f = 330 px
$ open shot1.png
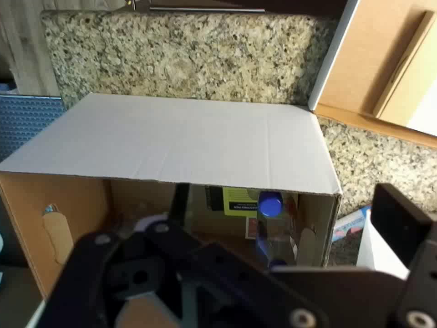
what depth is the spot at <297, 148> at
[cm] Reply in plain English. That's 43.5 cm.
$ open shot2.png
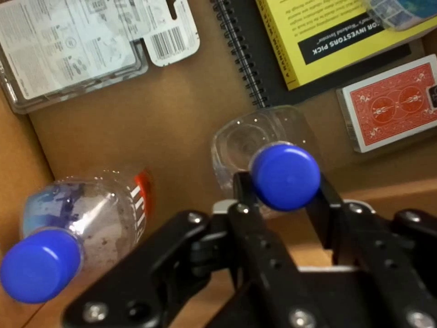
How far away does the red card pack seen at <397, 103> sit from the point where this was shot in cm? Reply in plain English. Somewhere near 31.2 cm.
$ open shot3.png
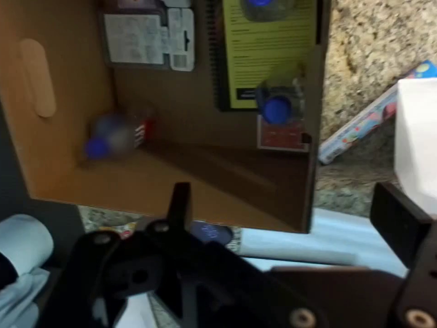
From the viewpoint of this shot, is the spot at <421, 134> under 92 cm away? Yep
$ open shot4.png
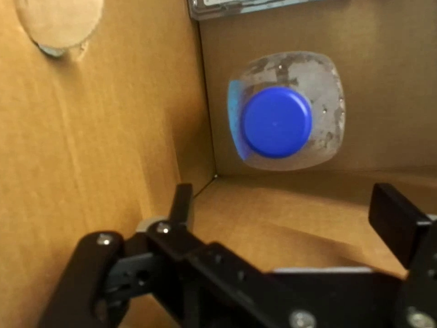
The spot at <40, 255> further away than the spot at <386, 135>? Nope
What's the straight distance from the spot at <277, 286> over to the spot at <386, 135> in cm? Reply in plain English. 25.5 cm or so.
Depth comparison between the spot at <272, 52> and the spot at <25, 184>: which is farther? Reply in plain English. The spot at <272, 52> is the more distant one.
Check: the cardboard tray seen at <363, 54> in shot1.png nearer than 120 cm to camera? Yep
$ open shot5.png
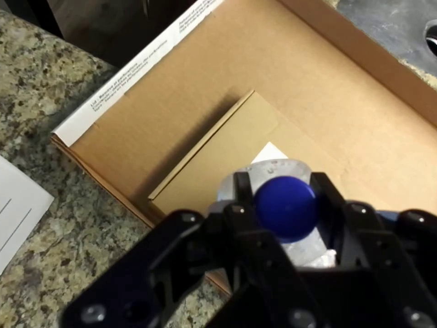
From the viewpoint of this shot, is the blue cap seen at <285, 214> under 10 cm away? Nope
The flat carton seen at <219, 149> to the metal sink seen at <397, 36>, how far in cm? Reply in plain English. About 52.6 cm apart.
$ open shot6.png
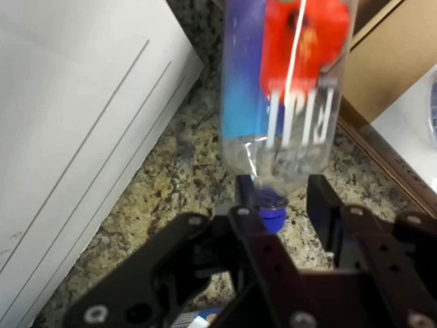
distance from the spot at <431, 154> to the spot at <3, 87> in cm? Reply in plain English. Estimated: 25.7 cm.
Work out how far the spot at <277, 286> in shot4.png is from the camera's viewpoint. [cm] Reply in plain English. Somewhere near 7.8 cm.
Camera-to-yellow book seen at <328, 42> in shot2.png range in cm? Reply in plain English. It's 28.1 cm away.
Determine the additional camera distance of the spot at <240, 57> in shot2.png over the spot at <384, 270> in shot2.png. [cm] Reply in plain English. About 22.4 cm further away.
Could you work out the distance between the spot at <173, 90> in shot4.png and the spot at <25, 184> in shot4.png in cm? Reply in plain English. The distance is about 14.7 cm.
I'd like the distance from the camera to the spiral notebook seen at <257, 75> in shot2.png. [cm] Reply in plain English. It's about 31.1 cm away.
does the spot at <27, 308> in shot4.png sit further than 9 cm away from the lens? Yep
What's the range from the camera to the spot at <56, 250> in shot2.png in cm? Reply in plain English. About 15.7 cm from the camera.
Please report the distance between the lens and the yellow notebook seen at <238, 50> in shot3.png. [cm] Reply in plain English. That's 53.1 cm.
